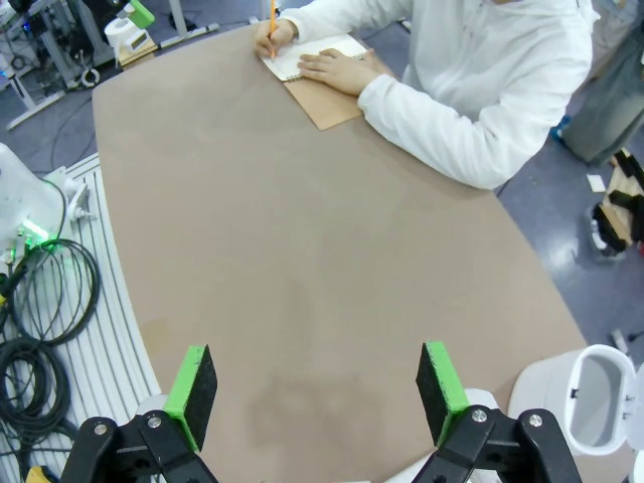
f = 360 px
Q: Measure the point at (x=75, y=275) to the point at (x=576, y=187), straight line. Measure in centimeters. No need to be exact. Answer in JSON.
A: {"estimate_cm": 229}
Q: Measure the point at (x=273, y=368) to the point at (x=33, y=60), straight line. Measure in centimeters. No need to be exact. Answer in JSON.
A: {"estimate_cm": 283}
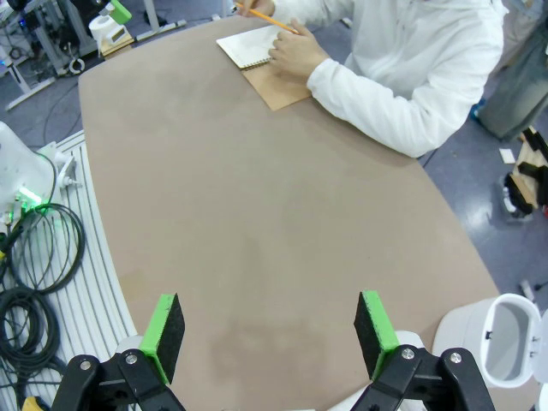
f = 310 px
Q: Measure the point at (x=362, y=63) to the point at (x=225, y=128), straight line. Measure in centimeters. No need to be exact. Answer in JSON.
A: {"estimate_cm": 39}
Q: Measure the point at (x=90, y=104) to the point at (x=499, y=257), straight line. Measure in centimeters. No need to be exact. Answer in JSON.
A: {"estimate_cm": 201}
